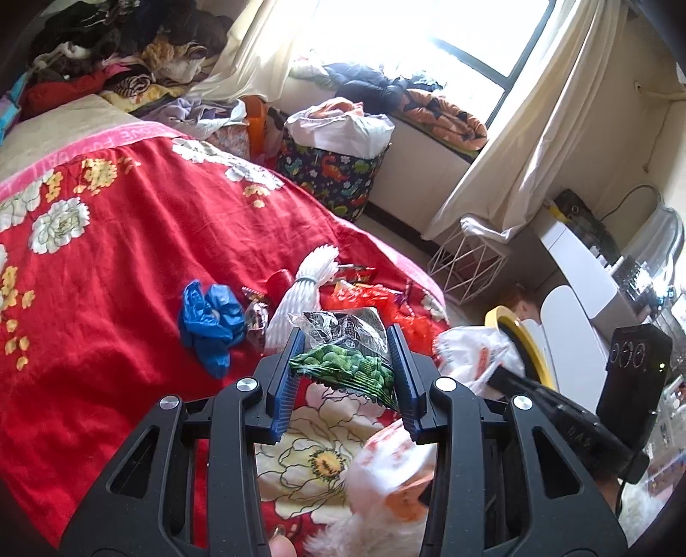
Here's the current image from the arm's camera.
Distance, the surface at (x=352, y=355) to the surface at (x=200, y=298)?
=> 0.14 meters
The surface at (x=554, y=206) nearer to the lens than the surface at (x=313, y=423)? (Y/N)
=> N
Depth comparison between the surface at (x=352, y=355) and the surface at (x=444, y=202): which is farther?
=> the surface at (x=444, y=202)
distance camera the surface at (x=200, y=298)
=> 0.18 meters
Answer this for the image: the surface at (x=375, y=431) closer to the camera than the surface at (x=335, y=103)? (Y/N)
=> Y
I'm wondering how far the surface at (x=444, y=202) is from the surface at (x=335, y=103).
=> 0.82 meters
